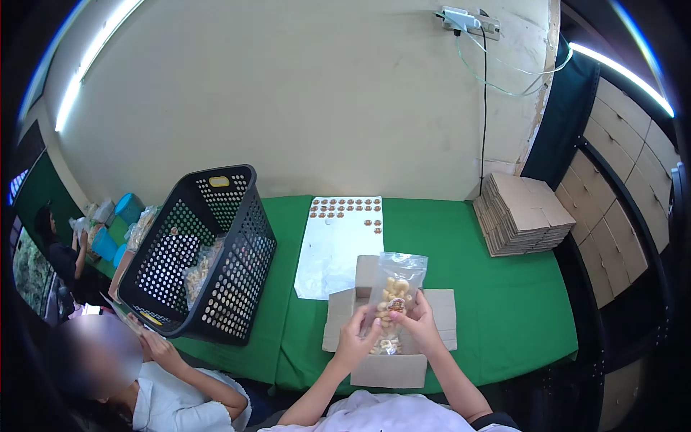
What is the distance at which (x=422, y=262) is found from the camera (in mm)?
371

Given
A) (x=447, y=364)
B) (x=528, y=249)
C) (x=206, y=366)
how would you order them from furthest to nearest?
(x=528, y=249)
(x=206, y=366)
(x=447, y=364)

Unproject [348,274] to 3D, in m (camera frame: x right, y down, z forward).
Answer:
(-0.004, 0.196, 0.771)

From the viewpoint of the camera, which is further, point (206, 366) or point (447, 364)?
point (206, 366)

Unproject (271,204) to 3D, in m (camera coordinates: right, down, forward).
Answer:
(-0.385, -0.073, 1.039)

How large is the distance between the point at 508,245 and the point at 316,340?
2.610ft

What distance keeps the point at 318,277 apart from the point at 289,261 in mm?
132

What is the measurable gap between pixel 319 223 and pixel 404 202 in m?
0.40

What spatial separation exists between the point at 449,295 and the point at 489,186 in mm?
548

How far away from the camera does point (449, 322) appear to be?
550 mm

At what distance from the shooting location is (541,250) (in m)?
0.75

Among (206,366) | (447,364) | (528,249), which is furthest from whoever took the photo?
(528,249)

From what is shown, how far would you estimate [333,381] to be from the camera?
0.32 metres

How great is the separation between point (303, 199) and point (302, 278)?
1.349 ft

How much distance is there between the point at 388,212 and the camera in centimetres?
95.5

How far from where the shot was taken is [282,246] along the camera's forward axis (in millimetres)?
854

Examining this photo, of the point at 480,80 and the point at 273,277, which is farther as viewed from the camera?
the point at 273,277

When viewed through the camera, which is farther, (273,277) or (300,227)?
(300,227)

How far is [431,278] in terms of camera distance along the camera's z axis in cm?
74.4

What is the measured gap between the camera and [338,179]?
952 millimetres

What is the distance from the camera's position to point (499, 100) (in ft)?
1.83

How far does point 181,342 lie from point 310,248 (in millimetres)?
606

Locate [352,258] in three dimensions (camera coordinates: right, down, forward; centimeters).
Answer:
(1.2, 14.7, 82.1)
